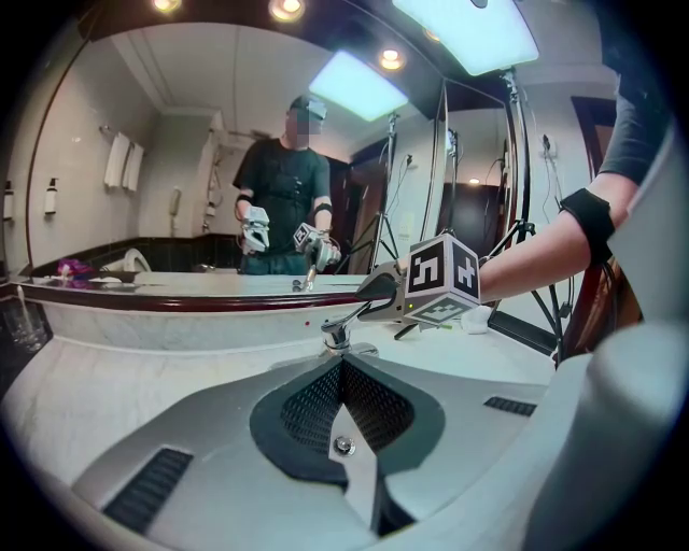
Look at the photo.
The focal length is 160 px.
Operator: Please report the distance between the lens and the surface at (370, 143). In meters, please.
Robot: 1.456 m
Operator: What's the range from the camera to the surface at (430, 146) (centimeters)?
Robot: 85.2 cm
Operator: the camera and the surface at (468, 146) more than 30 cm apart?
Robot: Yes
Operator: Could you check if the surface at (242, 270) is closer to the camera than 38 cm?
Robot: No
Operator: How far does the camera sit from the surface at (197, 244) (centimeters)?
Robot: 140.5 cm
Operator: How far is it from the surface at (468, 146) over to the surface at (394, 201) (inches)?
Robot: 23.8 in
